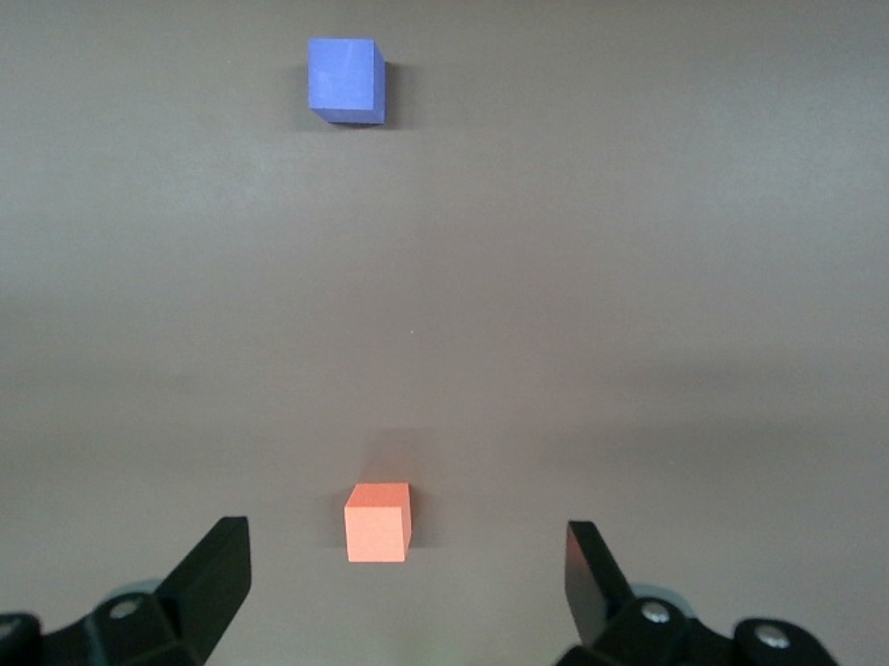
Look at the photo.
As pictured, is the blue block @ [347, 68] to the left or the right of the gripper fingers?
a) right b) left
b
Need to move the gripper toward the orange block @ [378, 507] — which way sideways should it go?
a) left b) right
a
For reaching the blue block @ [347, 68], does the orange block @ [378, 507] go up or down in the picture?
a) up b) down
a
